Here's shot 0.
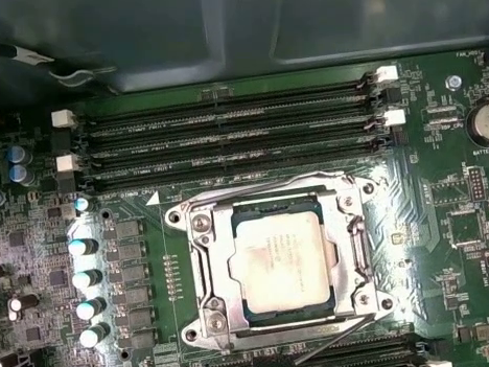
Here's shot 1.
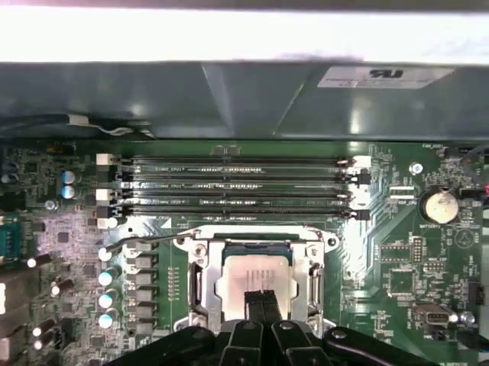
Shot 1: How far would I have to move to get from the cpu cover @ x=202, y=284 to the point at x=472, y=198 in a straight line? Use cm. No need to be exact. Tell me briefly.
About 18cm apart.
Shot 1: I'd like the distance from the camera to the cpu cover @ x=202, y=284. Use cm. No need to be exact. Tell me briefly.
The cpu cover @ x=202, y=284 sits about 18cm away.
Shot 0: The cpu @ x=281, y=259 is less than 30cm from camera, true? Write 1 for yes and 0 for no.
1
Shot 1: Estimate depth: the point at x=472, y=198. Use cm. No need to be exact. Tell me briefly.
19cm.
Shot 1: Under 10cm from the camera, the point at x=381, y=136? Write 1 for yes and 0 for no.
0
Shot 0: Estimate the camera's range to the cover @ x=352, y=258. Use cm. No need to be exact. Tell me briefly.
About 19cm.
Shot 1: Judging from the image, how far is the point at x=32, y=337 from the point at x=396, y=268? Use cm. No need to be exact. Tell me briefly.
It comes to 23cm.
